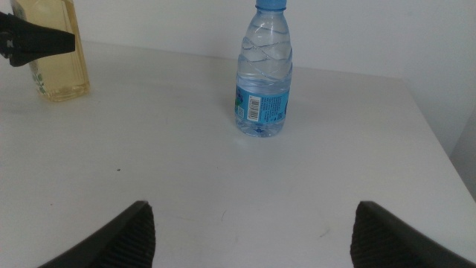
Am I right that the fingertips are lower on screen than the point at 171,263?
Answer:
no
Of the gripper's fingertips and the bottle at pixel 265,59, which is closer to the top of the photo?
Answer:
the bottle at pixel 265,59
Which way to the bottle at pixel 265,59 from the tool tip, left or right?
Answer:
right
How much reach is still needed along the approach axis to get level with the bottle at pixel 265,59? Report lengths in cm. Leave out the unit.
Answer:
27.6
